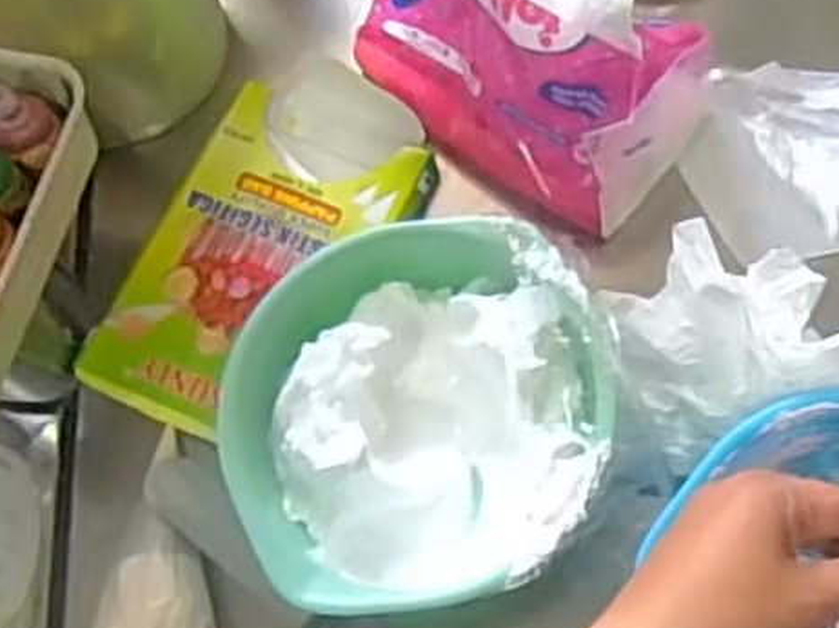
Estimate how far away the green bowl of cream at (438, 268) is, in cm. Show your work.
Edges: (215, 415), (614, 415)
True span ≈ 20.0 cm
Apparent span = 614 - 215 = 399 px
Focal length ≈ 1170 px
Distance = focal length · true span / apparent span = 1170 · 20.0 / 399 = 58.6 cm
